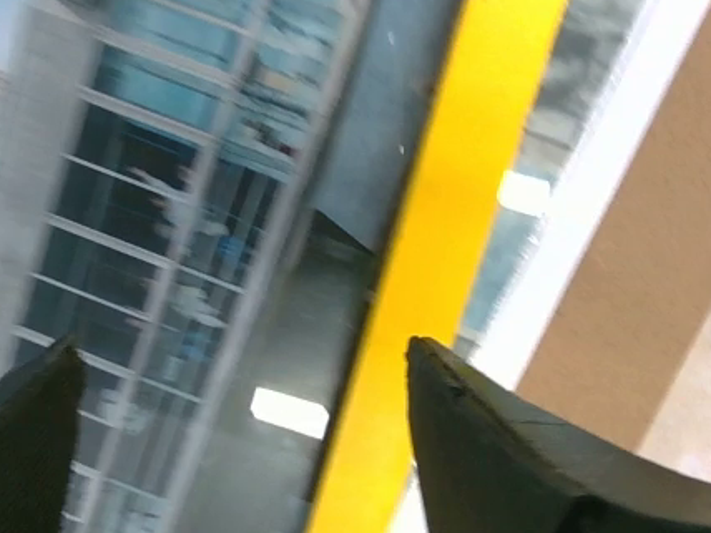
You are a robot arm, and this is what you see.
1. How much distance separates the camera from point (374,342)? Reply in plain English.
19.3 cm or so.
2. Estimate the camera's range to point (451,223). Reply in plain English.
Approximately 18.4 cm.
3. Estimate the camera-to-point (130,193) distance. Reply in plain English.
18.9 cm or so.
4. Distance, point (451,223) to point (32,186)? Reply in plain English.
~11.3 cm
